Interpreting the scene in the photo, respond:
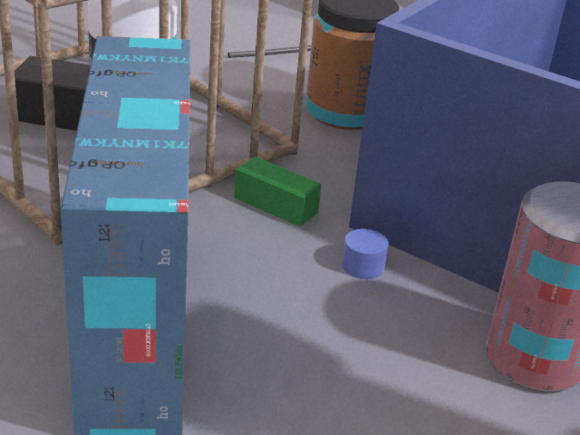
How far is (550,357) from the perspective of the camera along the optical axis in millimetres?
604

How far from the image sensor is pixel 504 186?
66.7 centimetres

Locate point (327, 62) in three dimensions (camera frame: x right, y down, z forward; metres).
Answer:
(0.033, -0.138, 0.864)

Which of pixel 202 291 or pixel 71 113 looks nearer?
pixel 202 291

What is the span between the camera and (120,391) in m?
0.54

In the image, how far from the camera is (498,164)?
66.2 centimetres

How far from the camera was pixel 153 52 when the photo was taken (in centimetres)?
62.8

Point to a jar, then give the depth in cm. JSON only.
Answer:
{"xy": [343, 59], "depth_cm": 85.5}

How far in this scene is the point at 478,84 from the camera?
0.65 metres

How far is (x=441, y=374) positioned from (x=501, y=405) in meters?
0.04

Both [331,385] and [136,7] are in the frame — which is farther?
[136,7]

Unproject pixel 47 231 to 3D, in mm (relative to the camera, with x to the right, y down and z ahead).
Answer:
(-177, 10, 713)

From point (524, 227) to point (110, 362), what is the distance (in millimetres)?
253

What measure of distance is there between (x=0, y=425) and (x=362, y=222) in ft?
1.03

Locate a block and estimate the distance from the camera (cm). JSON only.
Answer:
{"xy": [277, 190], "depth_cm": 75.4}

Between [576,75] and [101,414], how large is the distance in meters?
0.67

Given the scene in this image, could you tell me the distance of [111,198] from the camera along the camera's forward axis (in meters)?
0.48

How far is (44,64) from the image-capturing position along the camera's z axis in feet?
2.08
